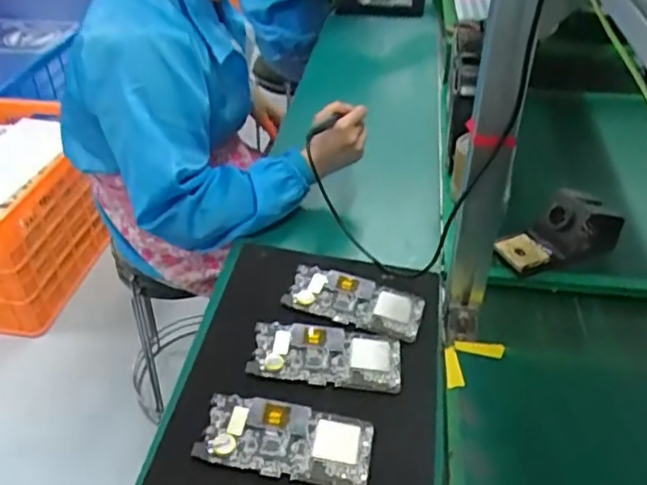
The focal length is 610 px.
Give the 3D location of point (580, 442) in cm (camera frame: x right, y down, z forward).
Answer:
(25.3, 19.7, 60.2)

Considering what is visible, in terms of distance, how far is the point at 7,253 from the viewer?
1.351m

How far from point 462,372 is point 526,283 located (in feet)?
0.527

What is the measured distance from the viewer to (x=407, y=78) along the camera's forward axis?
1.142 meters

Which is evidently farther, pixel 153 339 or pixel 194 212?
pixel 153 339

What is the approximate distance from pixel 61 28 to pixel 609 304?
1.373m

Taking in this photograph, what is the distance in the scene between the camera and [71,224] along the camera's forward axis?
62.03 inches

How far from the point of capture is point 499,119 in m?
0.524

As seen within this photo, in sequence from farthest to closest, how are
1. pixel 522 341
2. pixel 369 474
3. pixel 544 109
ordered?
pixel 544 109 > pixel 522 341 > pixel 369 474

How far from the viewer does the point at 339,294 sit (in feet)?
2.236

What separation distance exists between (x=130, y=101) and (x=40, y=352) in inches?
39.43

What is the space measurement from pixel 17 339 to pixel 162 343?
35.4 cm

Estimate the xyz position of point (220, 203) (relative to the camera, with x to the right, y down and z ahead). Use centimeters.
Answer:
(-13.7, -5.2, 81.3)

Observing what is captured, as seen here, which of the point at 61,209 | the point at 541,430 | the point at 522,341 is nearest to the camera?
the point at 541,430

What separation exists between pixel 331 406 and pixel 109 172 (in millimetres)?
548

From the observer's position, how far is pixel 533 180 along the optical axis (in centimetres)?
96.9

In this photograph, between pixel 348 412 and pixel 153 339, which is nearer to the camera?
pixel 348 412

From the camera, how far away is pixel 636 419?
0.618m

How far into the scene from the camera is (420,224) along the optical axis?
0.859 m

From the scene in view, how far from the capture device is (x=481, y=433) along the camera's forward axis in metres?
0.608

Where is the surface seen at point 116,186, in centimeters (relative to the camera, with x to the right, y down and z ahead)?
(-32.2, -8.7, 94.9)

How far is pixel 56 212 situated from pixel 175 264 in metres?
0.665
